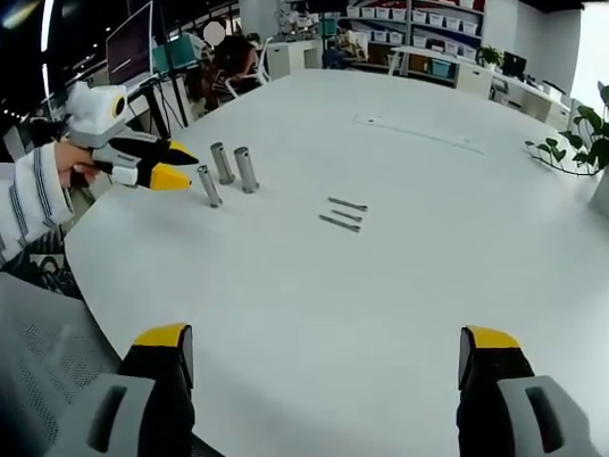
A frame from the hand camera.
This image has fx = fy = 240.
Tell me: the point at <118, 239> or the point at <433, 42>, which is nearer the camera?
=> The point at <118, 239>.
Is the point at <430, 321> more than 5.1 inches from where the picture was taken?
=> Yes.
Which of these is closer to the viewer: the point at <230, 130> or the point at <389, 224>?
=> The point at <389, 224>.
